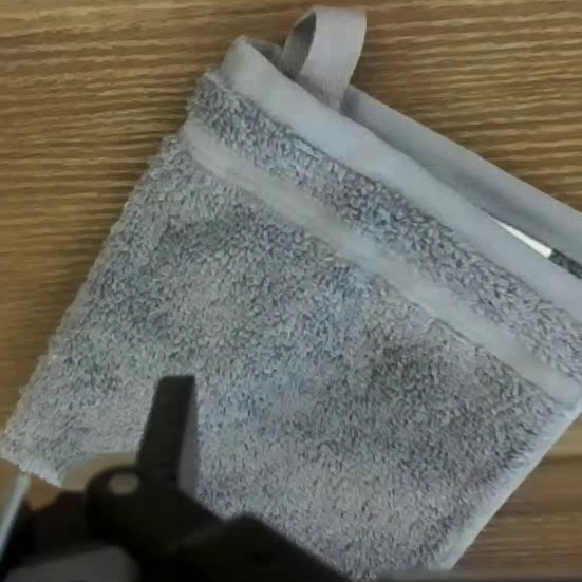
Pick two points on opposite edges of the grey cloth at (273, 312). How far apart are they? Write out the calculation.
Physical size ≈ 17.7 cm
Endpoints: (133, 193), (500, 504)
Apparent size = √((500 - 133)² + (504 - 193)²) = 481 px
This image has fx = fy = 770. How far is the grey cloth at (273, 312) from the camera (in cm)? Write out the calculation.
Distance = focal length · physical size / apparent size = 770 · 17.7 / 481 = 28.3 cm
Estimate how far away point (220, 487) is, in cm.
30.3
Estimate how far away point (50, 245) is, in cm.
28.3
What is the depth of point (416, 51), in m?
0.252
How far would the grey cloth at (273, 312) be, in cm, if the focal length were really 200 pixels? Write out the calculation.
Distance = focal length · physical size / apparent size = 200 · 17.7 / 481 = 7.4 cm
